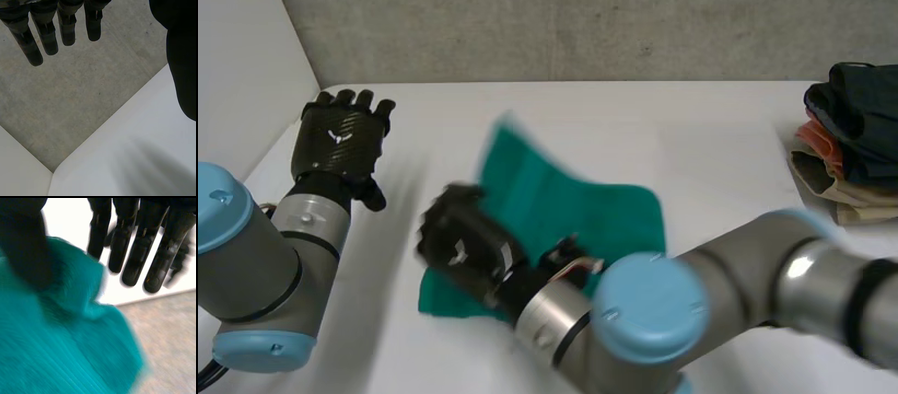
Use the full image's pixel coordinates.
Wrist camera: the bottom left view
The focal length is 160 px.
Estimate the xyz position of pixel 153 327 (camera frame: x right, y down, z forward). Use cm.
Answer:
(25.4, 14.4, 73.6)

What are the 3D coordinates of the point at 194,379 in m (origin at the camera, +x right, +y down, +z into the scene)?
(0.336, 0.290, 0.550)

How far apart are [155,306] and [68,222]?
557 mm

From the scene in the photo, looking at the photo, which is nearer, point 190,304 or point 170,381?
point 170,381

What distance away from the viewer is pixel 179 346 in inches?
25.27

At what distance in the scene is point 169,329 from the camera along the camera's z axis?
0.702 meters

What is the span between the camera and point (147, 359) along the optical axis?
2.130 ft

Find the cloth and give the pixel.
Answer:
[32,353]

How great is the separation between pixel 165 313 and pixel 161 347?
0.575 ft

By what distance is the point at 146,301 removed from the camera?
85.0 centimetres

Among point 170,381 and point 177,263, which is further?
point 170,381

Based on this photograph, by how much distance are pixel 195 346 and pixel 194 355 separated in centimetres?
3.5

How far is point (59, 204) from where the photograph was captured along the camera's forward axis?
1.762ft

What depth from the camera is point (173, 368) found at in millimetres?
596

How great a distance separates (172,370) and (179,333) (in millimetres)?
165

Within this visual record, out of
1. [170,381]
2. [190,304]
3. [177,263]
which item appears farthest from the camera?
[190,304]

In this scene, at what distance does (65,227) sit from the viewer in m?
0.589

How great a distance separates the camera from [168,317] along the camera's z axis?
74.3cm
